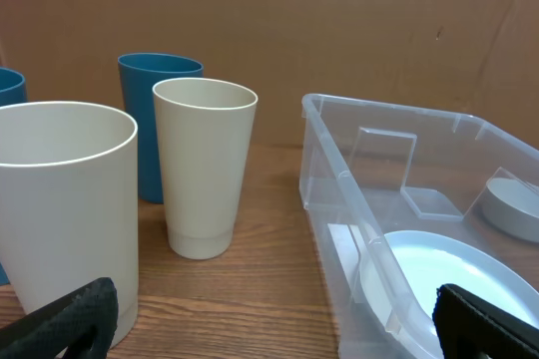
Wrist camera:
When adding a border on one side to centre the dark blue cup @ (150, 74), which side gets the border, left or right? Left
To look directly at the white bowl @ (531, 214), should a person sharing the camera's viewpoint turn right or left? Right
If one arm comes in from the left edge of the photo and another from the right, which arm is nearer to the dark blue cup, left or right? Left
